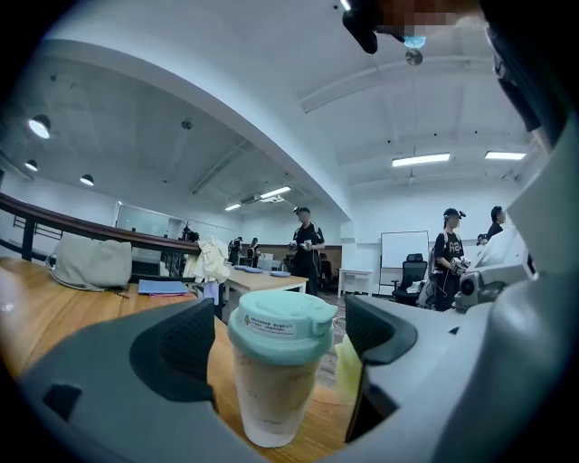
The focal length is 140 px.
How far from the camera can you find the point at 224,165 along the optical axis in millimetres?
3427

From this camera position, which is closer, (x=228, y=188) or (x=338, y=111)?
(x=338, y=111)

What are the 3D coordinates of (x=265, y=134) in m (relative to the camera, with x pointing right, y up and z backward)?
(-0.215, 0.991, -1.202)

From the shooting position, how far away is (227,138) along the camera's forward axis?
2.52m

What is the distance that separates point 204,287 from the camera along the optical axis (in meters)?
0.78

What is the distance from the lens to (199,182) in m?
4.27

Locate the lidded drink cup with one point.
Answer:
[269, 398]

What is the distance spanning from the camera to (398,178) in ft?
9.80

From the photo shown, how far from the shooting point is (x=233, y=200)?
222.12 inches

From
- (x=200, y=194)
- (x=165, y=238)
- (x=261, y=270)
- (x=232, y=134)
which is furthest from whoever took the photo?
(x=200, y=194)

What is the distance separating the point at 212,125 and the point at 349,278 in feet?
16.29

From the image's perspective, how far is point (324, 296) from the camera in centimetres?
337.2

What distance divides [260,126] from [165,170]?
4427 mm

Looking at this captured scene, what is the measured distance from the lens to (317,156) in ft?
7.17

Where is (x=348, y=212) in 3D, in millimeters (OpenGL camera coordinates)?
(1677, 547, -3503)

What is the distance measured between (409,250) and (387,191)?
5.697 ft

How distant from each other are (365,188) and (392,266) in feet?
7.65

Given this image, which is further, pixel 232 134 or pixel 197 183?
pixel 197 183
